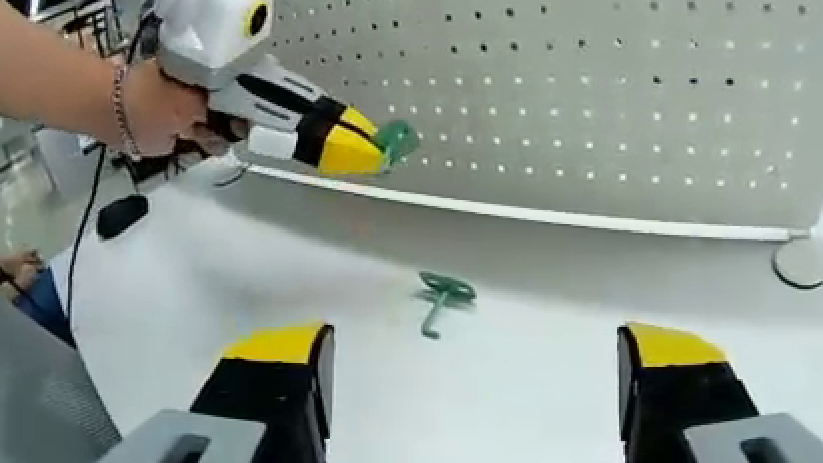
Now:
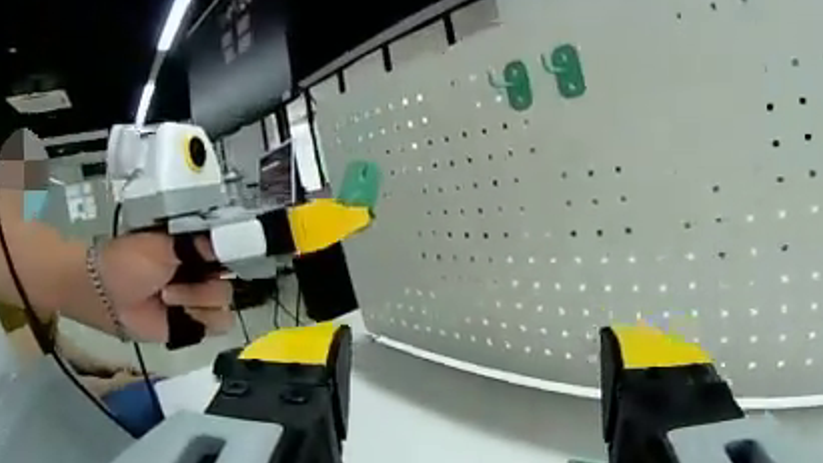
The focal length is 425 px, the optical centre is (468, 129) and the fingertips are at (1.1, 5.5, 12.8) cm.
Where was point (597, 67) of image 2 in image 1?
out of view
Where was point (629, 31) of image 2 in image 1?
out of view
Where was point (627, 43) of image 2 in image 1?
out of view
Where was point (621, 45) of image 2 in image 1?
out of view
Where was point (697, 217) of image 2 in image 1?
[578, 39]
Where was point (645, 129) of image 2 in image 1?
out of view
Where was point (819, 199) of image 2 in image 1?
[709, 31]
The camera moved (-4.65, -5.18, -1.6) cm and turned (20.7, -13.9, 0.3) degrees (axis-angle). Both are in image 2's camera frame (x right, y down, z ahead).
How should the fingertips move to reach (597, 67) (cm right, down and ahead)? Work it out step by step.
In image 1: out of view, so can't triangulate
Depth ≈ 32.7 cm
Right of the camera ≈ 10.3 cm
Down from the camera ≈ -5.0 cm
Offset = (right, down, depth) - fingertips = (10.3, -5.0, 32.7) - (1.1, 5.5, 12.8) = (9.2, -10.5, 19.9) cm
Between the fingers? no
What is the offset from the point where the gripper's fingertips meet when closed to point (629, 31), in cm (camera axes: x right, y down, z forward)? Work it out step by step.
In image 1: out of view, so can't triangulate
Depth ≈ 30.6 cm
Right of the camera ≈ 12.5 cm
Down from the camera ≈ -7.7 cm
Offset = (right, down, depth) - fingertips = (12.5, -7.7, 30.6) - (1.1, 5.5, 12.8) = (11.4, -13.2, 17.8) cm
Between the fingers? no
